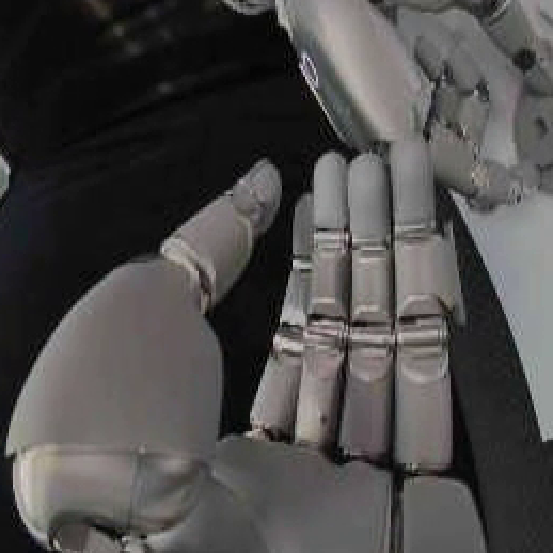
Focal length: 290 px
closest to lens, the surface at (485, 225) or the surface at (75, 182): the surface at (485, 225)
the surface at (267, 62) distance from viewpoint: 1264 mm
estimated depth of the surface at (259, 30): 1142 mm
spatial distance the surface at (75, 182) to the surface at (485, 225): 1442 mm
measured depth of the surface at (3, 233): 1002 mm
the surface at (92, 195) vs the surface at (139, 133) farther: the surface at (139, 133)
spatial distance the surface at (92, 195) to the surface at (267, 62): 936 mm
